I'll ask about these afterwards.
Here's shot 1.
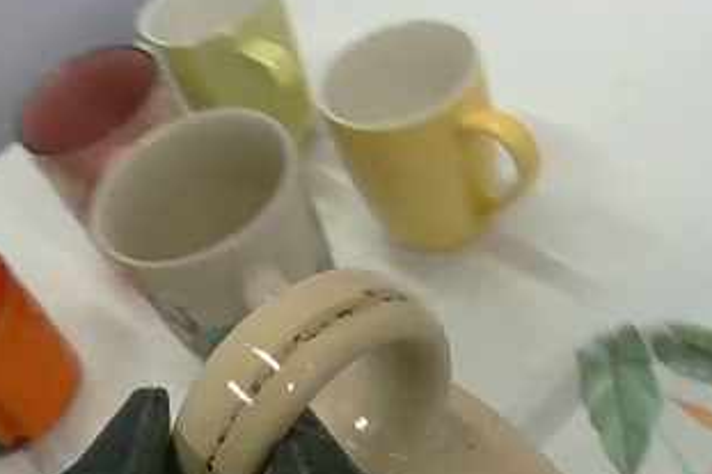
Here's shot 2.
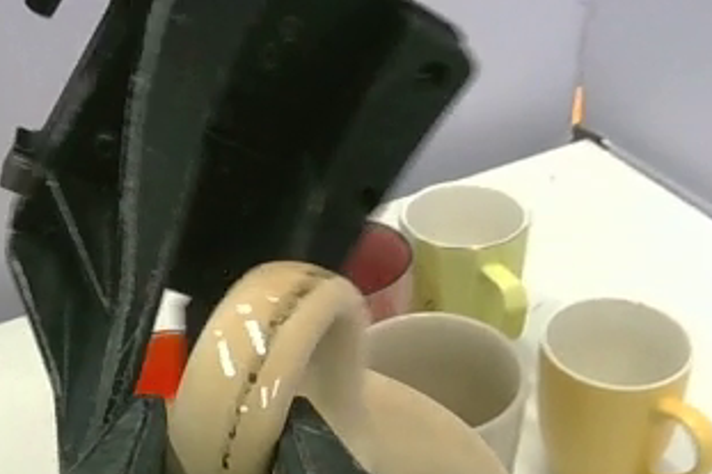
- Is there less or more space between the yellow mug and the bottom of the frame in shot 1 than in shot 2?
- More.
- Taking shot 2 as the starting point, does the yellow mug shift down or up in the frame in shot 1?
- Up.
